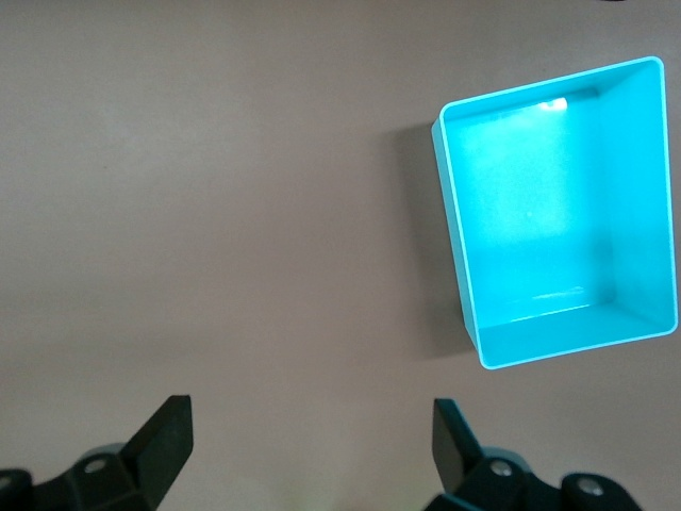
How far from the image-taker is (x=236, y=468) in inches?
25.69

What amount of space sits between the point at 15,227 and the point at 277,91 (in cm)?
42.0

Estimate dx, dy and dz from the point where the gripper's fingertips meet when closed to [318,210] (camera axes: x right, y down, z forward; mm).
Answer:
(-23, -125, 406)

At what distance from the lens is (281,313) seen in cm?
60.0

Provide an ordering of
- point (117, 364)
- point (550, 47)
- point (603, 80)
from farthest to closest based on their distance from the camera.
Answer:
point (117, 364) → point (550, 47) → point (603, 80)

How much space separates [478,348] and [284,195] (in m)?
0.323

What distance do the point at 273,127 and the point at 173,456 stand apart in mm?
480

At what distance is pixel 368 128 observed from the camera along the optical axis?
0.548 meters

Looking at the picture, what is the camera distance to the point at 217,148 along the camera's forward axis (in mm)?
555

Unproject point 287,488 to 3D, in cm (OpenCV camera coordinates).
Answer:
(-8.9, 37.2, 65.8)

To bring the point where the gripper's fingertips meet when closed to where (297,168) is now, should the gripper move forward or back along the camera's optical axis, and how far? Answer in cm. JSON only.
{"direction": "forward", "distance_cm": 39.5}

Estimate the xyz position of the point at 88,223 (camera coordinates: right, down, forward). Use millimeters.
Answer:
(-360, -48, 578)

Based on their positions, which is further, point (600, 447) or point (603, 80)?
point (600, 447)

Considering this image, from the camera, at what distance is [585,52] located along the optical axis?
1.723 feet

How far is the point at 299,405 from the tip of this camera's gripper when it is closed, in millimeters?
497

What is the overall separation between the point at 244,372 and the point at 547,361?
1.488 ft

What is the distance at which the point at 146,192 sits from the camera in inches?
22.37

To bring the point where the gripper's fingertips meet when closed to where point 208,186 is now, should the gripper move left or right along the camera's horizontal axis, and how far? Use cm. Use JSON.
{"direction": "left", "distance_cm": 17.5}

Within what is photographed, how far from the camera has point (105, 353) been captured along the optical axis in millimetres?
616

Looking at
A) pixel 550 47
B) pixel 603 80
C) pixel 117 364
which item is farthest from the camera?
pixel 117 364

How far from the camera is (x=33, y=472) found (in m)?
0.656

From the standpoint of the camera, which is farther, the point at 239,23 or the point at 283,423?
the point at 283,423

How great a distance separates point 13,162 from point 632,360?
0.930 meters

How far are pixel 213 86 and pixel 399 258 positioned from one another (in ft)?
1.115

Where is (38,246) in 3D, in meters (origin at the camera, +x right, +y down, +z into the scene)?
(-0.437, -0.015, 0.585)

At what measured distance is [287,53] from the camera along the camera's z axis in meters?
0.530

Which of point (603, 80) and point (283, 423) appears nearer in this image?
point (603, 80)
